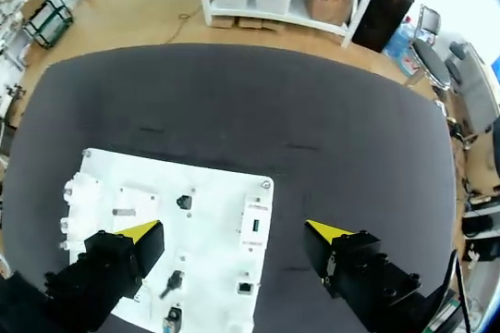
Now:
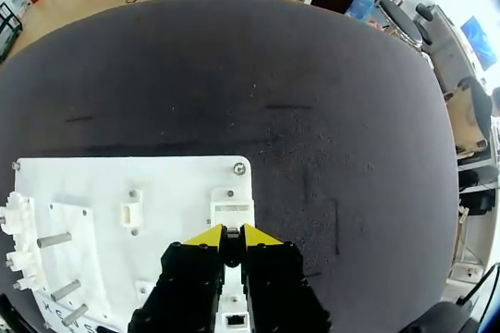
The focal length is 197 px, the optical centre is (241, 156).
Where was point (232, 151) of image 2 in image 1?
[263, 173]
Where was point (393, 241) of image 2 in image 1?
hidden
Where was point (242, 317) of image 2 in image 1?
[250, 286]
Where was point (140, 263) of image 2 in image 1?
[186, 238]
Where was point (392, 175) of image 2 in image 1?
[381, 206]
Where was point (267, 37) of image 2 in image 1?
[299, 91]
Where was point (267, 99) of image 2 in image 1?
[292, 140]
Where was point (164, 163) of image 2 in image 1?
[218, 173]
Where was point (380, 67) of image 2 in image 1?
[388, 118]
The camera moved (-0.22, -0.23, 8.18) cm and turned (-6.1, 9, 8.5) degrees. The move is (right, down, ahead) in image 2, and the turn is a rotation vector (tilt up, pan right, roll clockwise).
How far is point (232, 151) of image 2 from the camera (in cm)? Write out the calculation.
Match in image 1: (263, 173)
Lens distortion: small
Without the rotation = (263, 173) rotated by (6.1, -9, -8.5) degrees = (233, 151)
Parallax in x = 233 - 232 = 1 px, too small to triangulate
Depth by eye ≈ 16.1 cm
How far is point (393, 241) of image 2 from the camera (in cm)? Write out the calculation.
Match in image 1: hidden, so can't triangulate
Depth by eye ≈ 16.5 cm
